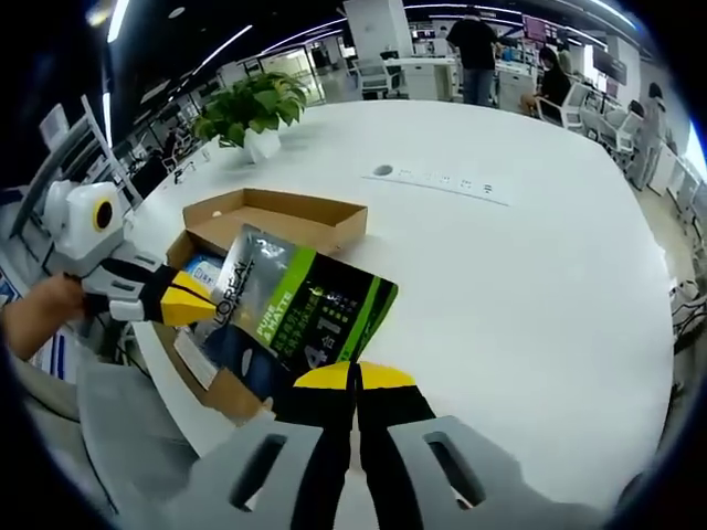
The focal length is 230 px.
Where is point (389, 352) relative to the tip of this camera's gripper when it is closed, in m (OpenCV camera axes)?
(0.027, 0.044, 0.109)

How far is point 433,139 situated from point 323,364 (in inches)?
22.46

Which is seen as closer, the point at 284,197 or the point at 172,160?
the point at 284,197

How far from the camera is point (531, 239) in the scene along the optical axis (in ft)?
0.896

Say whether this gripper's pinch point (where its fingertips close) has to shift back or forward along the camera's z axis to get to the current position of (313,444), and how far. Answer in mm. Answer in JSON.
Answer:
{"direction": "back", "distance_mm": 80}

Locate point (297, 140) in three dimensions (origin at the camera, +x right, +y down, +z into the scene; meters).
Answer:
(-0.193, -0.411, 0.704)

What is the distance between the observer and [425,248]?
1.017 ft

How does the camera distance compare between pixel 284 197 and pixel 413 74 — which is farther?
pixel 413 74

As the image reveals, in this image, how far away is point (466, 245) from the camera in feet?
0.972

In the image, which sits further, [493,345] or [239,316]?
[493,345]

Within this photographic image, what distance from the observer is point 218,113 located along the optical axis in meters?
0.465

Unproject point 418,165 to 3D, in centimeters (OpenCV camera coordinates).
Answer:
(13.3, -20.0, 44.4)

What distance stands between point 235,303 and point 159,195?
133.5 cm

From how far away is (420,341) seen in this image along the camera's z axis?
0.774ft

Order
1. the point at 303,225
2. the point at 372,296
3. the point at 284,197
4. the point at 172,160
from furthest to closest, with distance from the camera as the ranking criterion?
the point at 172,160 > the point at 284,197 > the point at 303,225 > the point at 372,296

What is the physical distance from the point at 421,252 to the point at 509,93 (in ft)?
9.194

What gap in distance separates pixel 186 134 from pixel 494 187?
7.122 metres

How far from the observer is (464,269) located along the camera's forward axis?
275mm

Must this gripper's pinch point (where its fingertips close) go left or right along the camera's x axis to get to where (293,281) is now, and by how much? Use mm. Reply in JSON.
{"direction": "left", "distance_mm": 54}

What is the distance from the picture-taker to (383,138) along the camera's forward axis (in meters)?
0.560

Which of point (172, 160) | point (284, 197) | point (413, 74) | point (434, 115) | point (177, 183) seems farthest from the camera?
point (172, 160)

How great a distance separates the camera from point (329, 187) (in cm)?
46.0

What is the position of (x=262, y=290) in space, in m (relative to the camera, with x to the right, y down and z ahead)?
(-0.069, 0.022, 0.165)

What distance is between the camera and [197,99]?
408.8 centimetres

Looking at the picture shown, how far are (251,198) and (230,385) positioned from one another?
375mm

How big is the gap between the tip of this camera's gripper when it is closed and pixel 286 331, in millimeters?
61

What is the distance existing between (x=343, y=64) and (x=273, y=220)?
5887mm
